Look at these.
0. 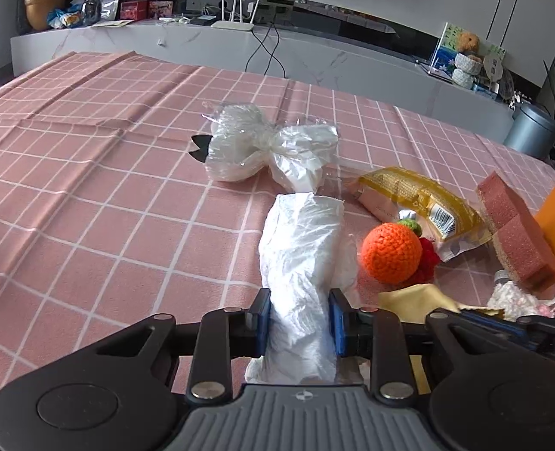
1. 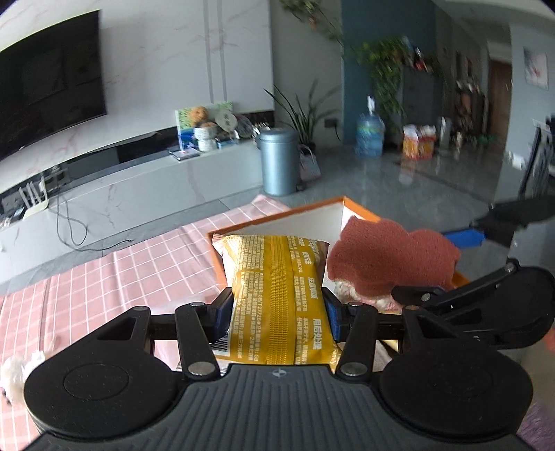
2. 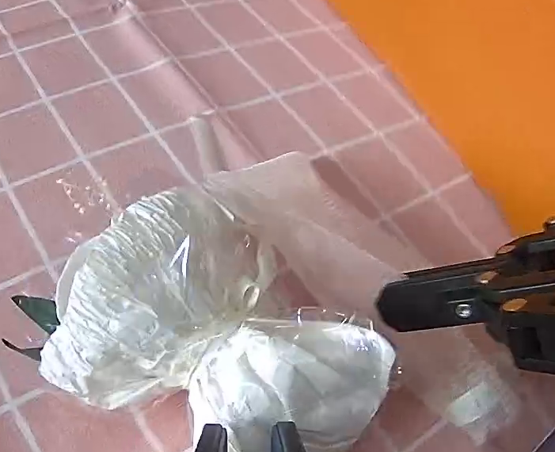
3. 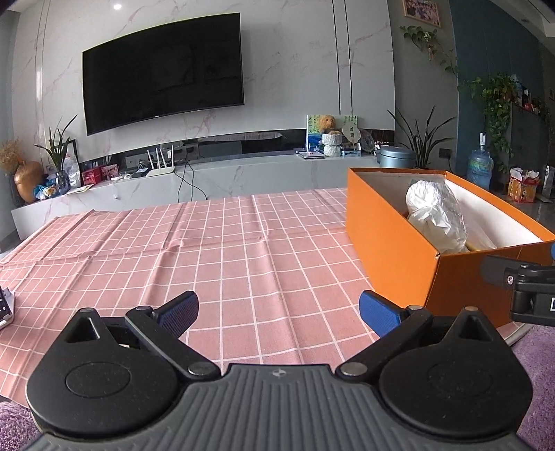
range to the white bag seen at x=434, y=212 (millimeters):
248
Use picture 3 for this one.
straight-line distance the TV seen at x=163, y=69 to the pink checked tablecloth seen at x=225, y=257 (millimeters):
1640
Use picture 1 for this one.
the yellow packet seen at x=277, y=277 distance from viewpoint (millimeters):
122
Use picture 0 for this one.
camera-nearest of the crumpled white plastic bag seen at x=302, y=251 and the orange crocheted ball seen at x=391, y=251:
crumpled white plastic bag
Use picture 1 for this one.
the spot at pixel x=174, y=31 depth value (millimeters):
1185
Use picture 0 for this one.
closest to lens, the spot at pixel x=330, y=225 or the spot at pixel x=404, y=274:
spot at pixel x=330, y=225
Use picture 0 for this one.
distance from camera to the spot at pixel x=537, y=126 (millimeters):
1091
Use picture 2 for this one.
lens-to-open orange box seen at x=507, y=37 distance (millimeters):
280
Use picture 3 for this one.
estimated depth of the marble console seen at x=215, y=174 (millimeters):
1594
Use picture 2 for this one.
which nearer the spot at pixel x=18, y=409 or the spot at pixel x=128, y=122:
spot at pixel x=18, y=409
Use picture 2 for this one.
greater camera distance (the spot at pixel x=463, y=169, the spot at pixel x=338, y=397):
spot at pixel x=463, y=169
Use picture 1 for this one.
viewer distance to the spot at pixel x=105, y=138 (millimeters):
1272
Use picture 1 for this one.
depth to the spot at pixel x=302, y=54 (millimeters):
1755
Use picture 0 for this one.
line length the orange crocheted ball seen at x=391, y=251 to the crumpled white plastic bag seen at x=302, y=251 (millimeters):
84
